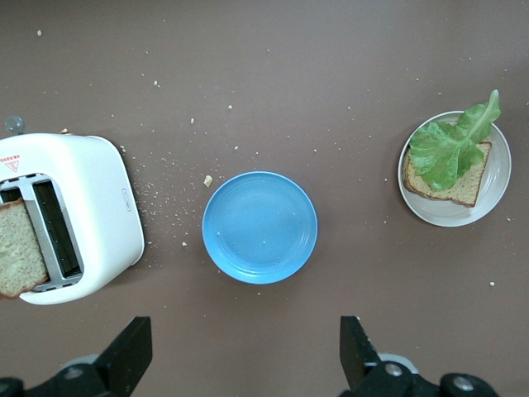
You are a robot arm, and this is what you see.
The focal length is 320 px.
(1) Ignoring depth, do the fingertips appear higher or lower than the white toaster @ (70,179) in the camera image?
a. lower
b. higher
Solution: a
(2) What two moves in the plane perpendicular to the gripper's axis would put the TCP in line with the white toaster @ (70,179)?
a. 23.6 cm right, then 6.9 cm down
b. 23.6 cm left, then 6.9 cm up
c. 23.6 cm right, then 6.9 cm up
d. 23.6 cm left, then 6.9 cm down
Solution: b
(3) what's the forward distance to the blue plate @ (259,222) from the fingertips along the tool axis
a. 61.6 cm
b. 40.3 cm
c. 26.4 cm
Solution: b
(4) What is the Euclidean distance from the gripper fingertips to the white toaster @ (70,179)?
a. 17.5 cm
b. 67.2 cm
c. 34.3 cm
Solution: c
